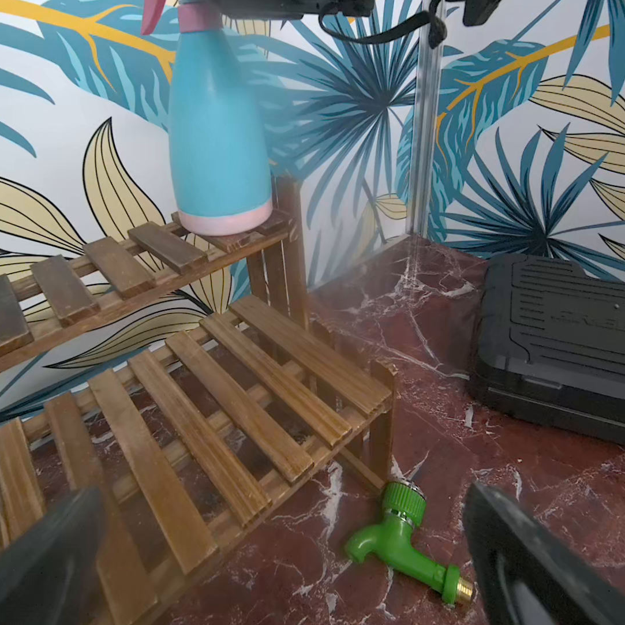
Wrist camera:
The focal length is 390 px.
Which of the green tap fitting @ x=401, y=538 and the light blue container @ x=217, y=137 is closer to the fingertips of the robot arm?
the light blue container
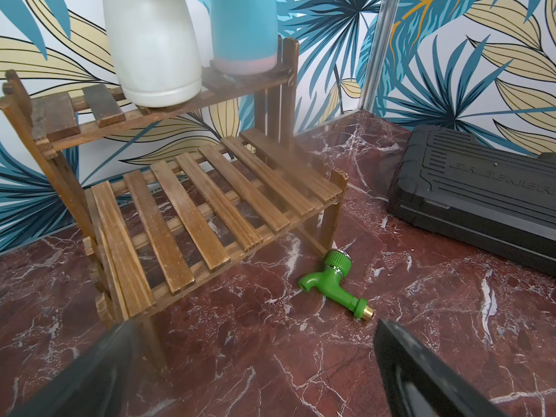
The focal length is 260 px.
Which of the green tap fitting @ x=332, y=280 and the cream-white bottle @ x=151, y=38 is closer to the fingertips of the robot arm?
the cream-white bottle
